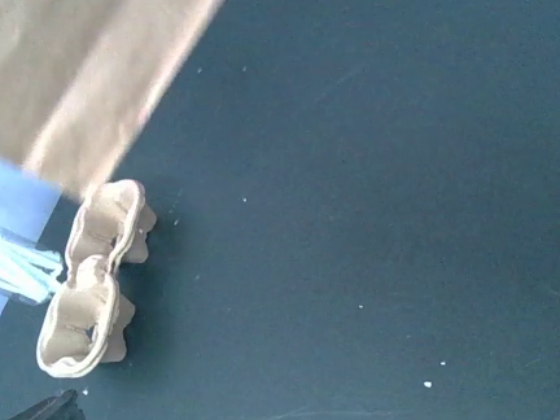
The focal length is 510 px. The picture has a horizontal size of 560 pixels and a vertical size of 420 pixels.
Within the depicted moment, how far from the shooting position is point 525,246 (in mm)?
335

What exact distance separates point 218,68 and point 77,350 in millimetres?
376

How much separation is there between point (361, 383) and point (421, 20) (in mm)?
344

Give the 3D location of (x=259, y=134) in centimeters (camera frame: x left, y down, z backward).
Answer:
(2.1, -8.0, -55.3)

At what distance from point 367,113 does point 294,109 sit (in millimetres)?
91

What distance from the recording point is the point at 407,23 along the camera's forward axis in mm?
499

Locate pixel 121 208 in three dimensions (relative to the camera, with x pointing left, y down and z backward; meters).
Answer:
(0.176, -0.001, -0.574)

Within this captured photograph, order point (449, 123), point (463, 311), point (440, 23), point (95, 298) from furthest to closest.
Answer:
point (95, 298) → point (440, 23) → point (449, 123) → point (463, 311)

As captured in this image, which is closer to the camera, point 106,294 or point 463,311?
point 463,311

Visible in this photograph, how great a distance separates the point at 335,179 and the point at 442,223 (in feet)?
0.382

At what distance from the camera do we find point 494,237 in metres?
0.351

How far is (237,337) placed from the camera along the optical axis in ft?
1.453

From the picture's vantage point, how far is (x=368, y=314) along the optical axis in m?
0.380

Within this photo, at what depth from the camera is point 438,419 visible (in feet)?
1.038

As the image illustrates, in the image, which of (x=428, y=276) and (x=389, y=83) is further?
(x=389, y=83)

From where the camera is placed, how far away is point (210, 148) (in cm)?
59.2

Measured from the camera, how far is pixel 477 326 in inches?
12.96

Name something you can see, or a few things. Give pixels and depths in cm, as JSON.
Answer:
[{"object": "carrier", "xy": [90, 296], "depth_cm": 52.9}]
